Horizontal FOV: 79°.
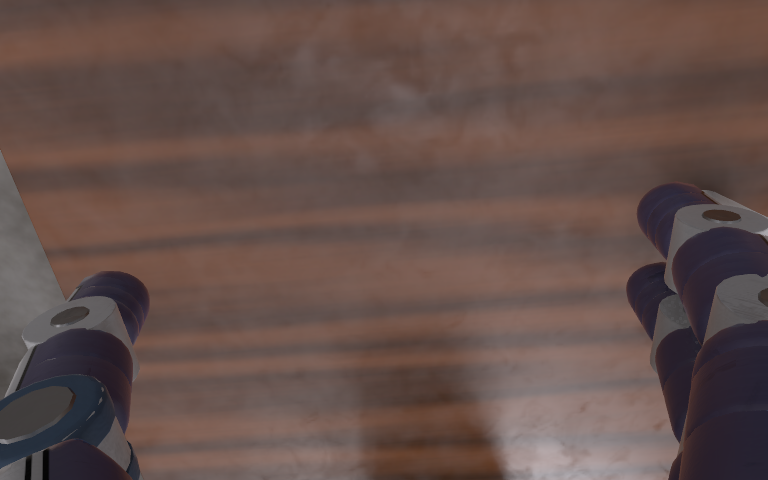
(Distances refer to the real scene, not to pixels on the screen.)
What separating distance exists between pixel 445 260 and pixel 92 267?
1.097ft

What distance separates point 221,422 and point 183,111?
34.1 cm

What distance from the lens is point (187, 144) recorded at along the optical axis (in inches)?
15.60

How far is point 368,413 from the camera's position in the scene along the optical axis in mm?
522

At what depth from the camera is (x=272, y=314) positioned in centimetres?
46.7

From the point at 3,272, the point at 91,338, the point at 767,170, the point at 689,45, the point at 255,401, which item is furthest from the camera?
the point at 3,272

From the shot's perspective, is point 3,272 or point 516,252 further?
point 3,272

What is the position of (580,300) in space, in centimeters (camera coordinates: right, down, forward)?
(19.5, 6.0, 46.5)

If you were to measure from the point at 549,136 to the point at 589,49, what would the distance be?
0.07 m

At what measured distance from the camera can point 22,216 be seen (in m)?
1.25

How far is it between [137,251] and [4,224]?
1.14 meters

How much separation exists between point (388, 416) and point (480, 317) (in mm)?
160

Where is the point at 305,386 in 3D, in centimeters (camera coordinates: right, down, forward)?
(-8.5, 15.8, 50.5)

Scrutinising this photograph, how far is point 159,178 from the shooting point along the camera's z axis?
408mm

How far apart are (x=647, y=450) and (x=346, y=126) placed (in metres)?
0.51

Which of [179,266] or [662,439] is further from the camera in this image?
[662,439]

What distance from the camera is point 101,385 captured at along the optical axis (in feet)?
0.27

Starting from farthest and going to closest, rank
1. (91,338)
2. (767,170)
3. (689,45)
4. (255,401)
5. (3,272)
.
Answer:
1. (3,272)
2. (255,401)
3. (767,170)
4. (689,45)
5. (91,338)

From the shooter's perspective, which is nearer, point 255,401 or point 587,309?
point 587,309

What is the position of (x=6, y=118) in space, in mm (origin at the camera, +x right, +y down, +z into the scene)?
(-311, -100, 386)

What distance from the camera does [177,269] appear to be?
17.52 inches

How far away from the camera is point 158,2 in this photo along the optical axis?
1.155 feet

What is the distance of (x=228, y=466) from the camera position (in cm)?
55.3
